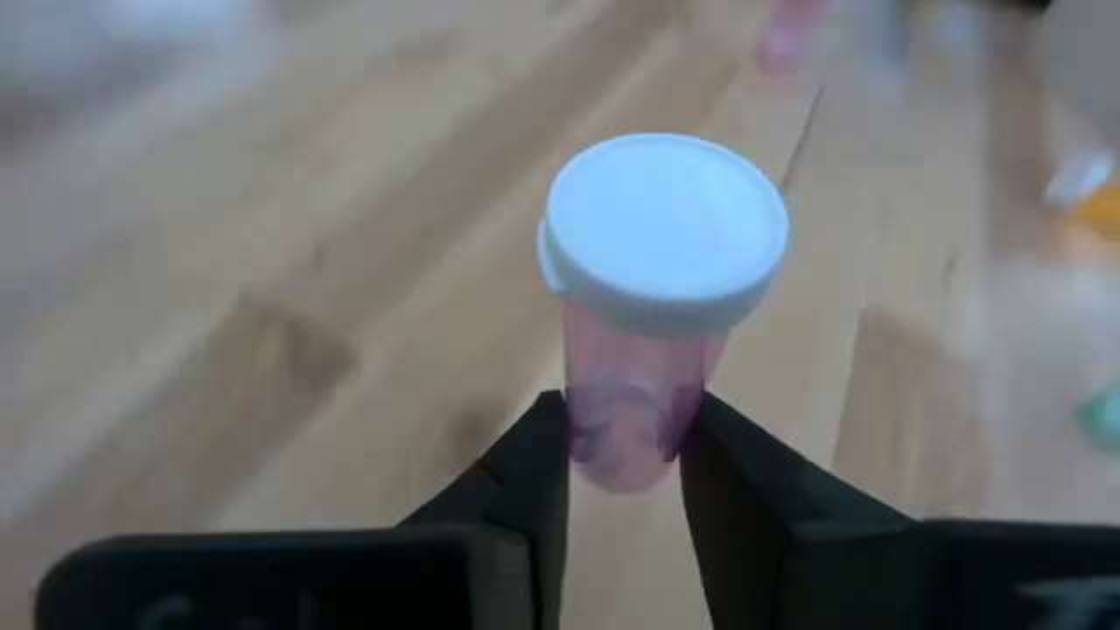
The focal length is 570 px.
Operator: Can you estimate how long the pinkish medicine bottle @ (662,235) is?
Robot: Around 4.4 centimetres, longest side.
Operator: Width across the pinkish medicine bottle @ (662,235), please.
Robot: Roughly 2.7 centimetres.
Operator: depth of the pinkish medicine bottle @ (662,235)
Robot: About 6.4 centimetres.
